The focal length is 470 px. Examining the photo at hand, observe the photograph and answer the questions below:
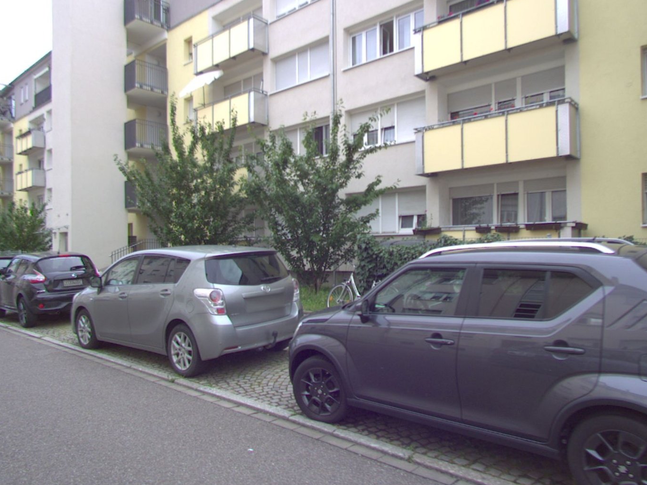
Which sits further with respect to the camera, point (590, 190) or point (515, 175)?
point (515, 175)

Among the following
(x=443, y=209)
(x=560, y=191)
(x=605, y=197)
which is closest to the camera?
(x=605, y=197)

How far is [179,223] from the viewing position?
48.9ft

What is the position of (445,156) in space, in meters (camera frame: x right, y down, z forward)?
(3.25, -2.23, 12.61)

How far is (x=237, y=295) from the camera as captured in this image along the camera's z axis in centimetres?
585

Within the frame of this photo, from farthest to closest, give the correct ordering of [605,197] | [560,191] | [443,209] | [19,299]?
[443,209] → [560,191] → [605,197] → [19,299]

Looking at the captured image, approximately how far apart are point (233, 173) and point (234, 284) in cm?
1252

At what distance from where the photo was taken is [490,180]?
1321cm

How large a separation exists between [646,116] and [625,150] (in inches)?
31.1

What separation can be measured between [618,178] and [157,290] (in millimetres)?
10098

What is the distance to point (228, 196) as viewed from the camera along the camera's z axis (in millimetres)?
16373

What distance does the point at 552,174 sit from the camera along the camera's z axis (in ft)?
39.9

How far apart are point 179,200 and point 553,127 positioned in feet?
38.5

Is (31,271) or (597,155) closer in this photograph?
(31,271)

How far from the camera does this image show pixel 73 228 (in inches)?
832

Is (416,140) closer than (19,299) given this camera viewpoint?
No

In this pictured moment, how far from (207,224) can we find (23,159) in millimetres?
28344

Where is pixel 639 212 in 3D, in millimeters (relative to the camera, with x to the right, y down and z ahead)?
(6951, -642, 10409)

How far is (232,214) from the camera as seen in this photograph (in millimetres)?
16976

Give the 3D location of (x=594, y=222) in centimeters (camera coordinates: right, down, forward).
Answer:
(630, -45, 1100)

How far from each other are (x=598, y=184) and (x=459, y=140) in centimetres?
339

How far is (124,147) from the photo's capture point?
22842 millimetres

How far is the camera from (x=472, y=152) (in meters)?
12.1
